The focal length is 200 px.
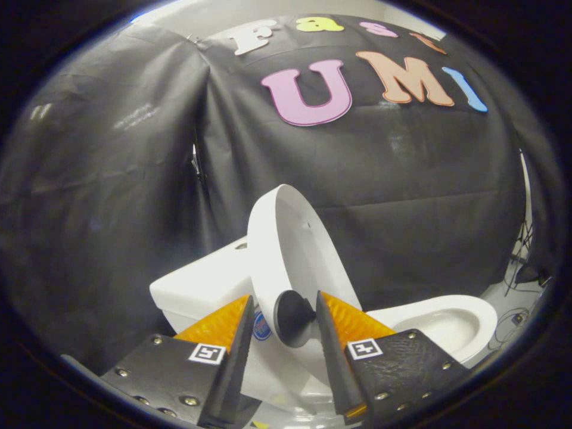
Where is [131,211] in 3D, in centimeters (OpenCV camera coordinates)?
(-43.4, -1.6, 42.4)

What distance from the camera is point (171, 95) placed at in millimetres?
497

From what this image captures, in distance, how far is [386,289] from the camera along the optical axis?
2.048ft

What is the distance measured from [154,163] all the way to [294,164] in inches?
17.83

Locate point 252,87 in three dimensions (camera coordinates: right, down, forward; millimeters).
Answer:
(-127, -577, 605)

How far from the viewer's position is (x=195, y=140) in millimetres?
609

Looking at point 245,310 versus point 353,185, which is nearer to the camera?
point 245,310

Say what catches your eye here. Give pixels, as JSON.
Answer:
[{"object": "white toilet lid", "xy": [291, 238]}, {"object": "white tank", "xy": [201, 286]}, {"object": "bowl", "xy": [451, 325]}, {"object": "black round knob", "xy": [292, 319]}]

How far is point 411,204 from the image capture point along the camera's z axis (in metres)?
0.550

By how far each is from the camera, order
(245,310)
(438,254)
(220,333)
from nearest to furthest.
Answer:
1. (220,333)
2. (245,310)
3. (438,254)

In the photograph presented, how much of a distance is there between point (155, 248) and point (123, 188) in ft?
0.738

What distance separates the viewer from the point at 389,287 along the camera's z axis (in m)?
0.620

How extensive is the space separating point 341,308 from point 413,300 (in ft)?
2.500

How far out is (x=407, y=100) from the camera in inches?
18.58

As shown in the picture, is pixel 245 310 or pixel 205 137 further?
pixel 205 137

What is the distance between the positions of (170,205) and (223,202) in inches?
6.96

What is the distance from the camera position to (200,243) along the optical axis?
576 millimetres

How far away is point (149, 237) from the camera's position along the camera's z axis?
45.5cm
